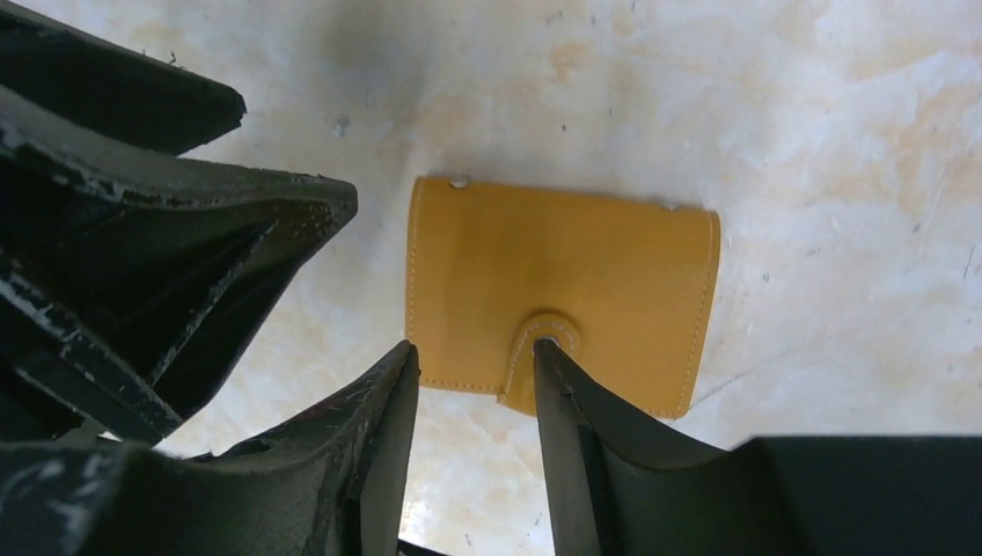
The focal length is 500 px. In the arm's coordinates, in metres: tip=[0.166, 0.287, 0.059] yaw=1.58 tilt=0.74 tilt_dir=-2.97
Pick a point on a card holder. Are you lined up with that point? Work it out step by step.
Card holder: pixel (562, 278)
Going straight down, the gripper lands at: (491, 327)
Error right in the picture ~ 0.024 m
Error up in the picture ~ 0.019 m
Picture right, in the arm's axes = (cos(yaw), sin(yaw)) = (cos(1.58), sin(1.58)) = (-0.009, 1.000)
Picture up, in the arm's axes = (-sin(yaw), cos(yaw)) = (-1.000, -0.009)
Move = error right * picture right + error up * picture up = 0.024 * (-0.009, 1.000) + 0.019 * (-1.000, -0.009) = (-0.019, 0.024) m
Target = tip + move = (0.166, 0.287) + (-0.019, 0.024) = (0.147, 0.311) m
Length of the move = sqrt((-0.019)**2 + 0.024**2) = 0.031 m
Lined up (within 0.02 m)? 0.031 >= 0.02, so no
